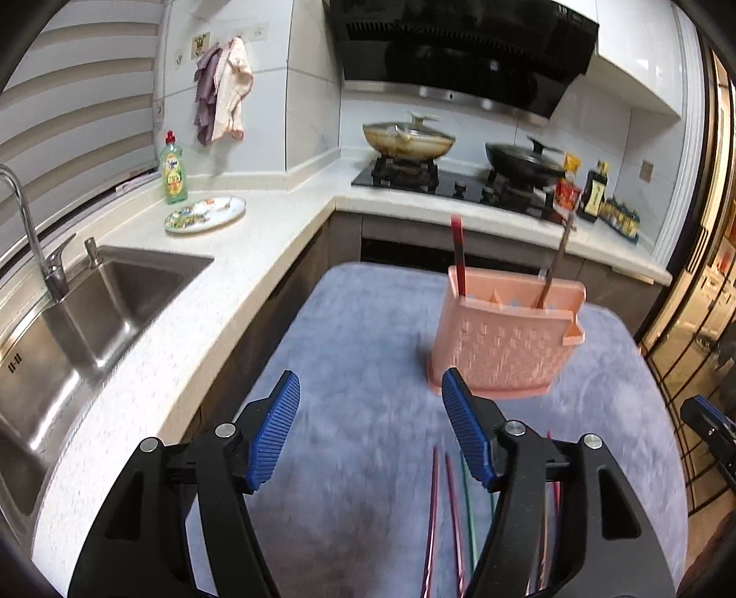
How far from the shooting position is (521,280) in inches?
11.45

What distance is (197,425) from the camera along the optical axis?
252 millimetres

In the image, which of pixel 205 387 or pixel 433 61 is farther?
pixel 433 61

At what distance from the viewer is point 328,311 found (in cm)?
45.0

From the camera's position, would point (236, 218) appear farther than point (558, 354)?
Yes

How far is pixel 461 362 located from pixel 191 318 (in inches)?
13.03

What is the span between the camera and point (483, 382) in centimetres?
31.2

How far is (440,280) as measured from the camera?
0.54m

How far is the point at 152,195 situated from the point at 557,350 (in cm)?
105.2

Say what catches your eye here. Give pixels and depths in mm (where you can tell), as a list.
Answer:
- green soap bottle [173,170]: 605 mm
- blue-grey mat [368,313]: 450 mm
- red chopstick [459,258]: 216 mm
- patterned plate [204,214]: 562 mm
- steel sink [115,299]
- pink perforated utensil holder [501,350]: 275 mm

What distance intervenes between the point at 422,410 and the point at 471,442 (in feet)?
0.83

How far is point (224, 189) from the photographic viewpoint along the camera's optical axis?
73.2 centimetres

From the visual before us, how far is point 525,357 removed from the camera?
0.28 m

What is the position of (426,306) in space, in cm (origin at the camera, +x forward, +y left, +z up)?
(47.1, -9.7, -1.3)

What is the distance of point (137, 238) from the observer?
484mm

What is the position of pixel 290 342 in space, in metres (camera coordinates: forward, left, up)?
(0.391, 0.111, -0.063)

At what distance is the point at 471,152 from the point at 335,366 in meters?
1.14
